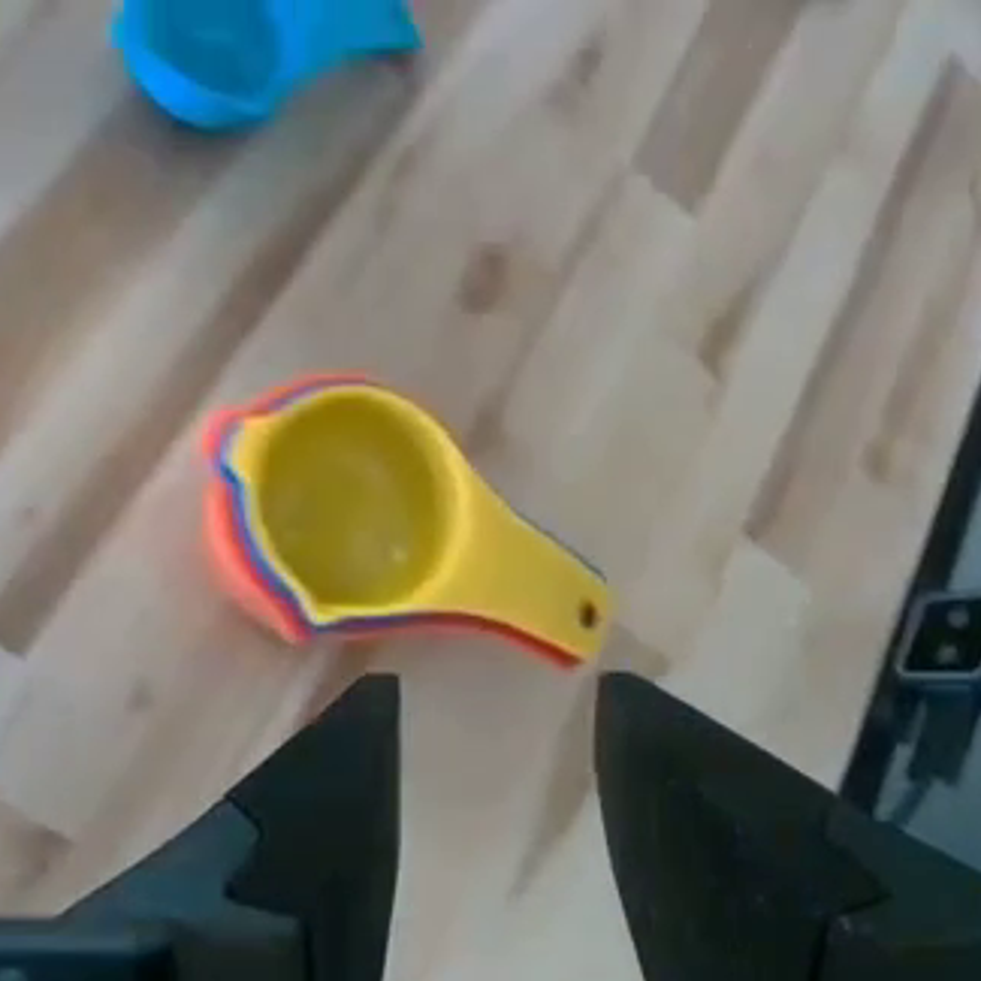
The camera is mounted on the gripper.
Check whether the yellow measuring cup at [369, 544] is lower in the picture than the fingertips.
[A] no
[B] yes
A
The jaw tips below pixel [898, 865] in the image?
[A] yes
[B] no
B
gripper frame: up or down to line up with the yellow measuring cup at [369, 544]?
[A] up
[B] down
B
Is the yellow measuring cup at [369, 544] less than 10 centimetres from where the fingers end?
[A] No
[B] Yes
A
